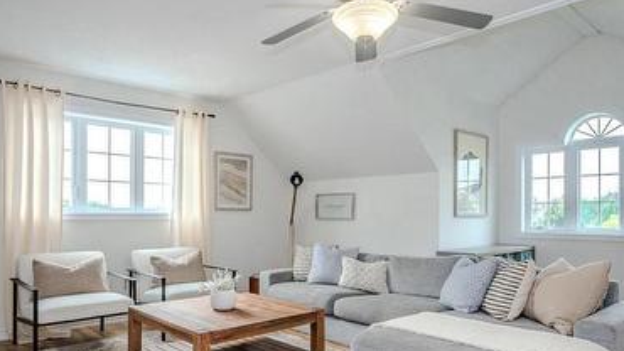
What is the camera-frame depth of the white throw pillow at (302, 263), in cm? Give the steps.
Opposite edges: (304, 245), (300, 280)
Physical size across the view ~ 37.5 cm
Size in pixels = sqrt((304 - 300)**2 + (280 - 245)**2) = 35 px
Focal length ~ 470 px
Distance = focal length * physical size / size in pixels = 470 * 37.5 / 35 = 503.6 cm
